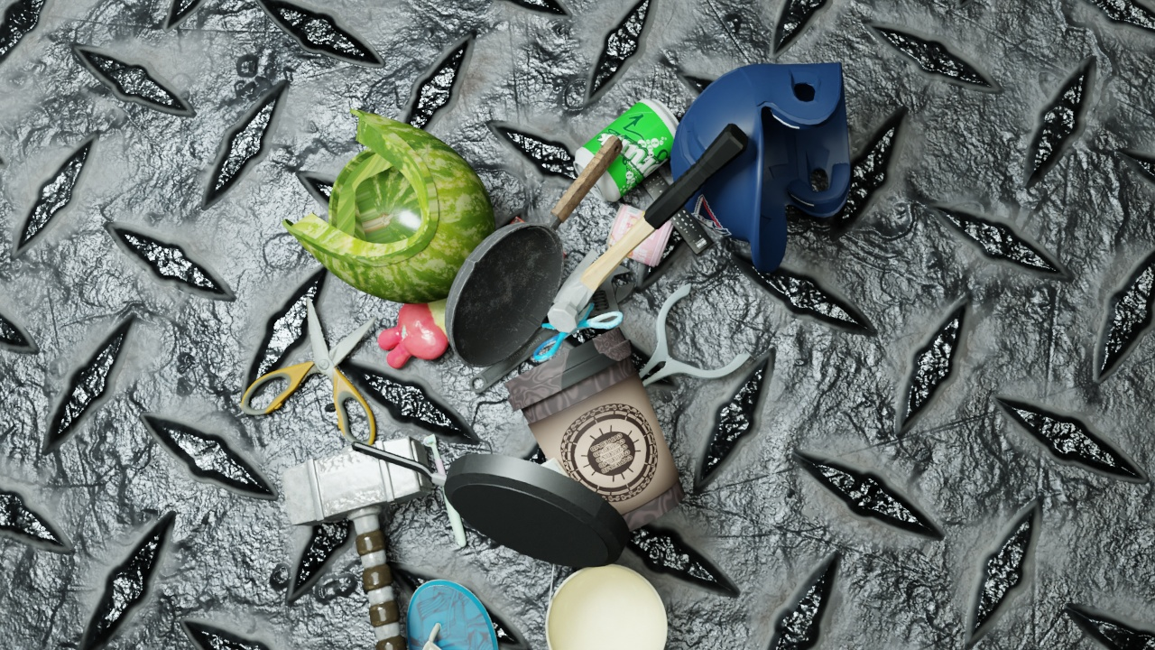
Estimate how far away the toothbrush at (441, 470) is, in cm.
111.3
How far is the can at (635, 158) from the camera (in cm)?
113.9
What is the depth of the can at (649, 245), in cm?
113.1
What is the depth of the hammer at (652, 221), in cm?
101.6
